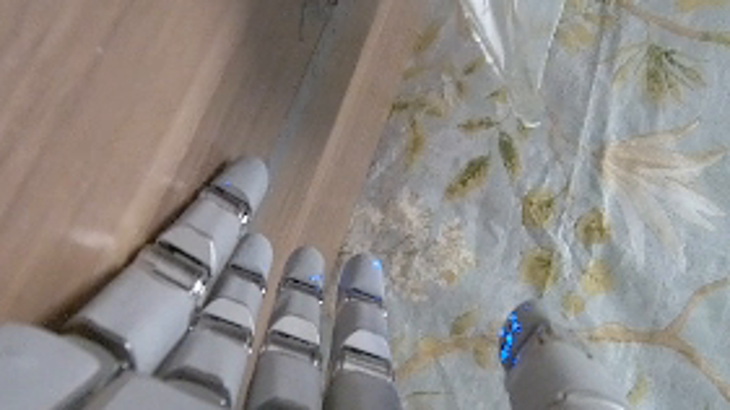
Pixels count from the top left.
nearer item, the surface at <92, 289> vs the surface at <694, 50> ... the surface at <92, 289>
which farther the surface at <344, 138> vs the surface at <681, 304> ... the surface at <681, 304>
measured depth of the surface at <315, 169> ... 31.7 centimeters
lens-to-surface at <310, 172> distance ... 30.7 centimeters
dist the surface at <694, 50> to the surface at <315, 169> ... 39.5 centimeters
measured distance the surface at <310, 172> to the surface at <344, 138> ... 7.1 centimeters
the surface at <419, 307> depth from viewpoint ... 47.3 centimeters
